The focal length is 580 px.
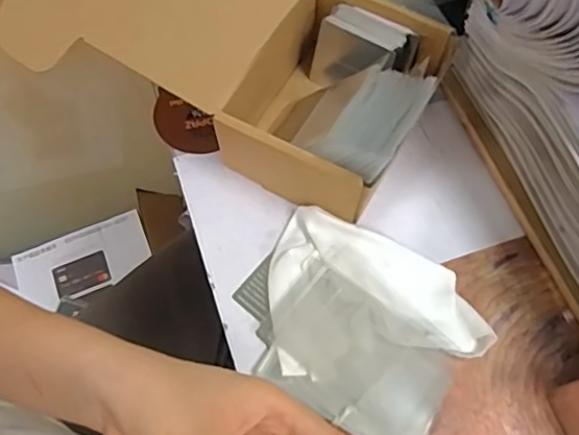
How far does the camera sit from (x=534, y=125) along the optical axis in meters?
0.335

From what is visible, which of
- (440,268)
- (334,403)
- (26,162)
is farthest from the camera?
(26,162)

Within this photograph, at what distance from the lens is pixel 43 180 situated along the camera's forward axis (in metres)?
0.995

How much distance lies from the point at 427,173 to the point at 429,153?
0.050ft

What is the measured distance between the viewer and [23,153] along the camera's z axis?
3.305 ft

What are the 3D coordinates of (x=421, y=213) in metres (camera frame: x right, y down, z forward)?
(0.084, -0.003, 0.377)

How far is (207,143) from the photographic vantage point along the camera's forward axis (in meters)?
0.388

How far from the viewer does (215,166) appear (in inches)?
15.10

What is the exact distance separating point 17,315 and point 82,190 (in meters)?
0.729

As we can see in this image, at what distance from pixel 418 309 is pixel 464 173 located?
10.2 centimetres

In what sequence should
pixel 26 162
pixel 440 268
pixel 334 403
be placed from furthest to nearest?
pixel 26 162 → pixel 440 268 → pixel 334 403

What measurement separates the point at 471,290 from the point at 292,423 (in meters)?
0.136

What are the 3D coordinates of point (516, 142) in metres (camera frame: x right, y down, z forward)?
(0.133, -0.044, 0.349)

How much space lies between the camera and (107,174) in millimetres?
1015

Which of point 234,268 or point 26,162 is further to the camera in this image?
point 26,162

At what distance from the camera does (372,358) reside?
324 millimetres

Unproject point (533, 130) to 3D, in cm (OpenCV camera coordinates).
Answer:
(13.7, -4.9, 33.7)

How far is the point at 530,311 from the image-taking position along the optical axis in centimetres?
34.8

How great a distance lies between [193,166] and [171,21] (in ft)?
0.309

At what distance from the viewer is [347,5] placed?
378 mm

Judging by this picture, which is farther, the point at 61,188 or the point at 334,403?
the point at 61,188

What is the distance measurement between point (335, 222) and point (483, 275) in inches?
3.68
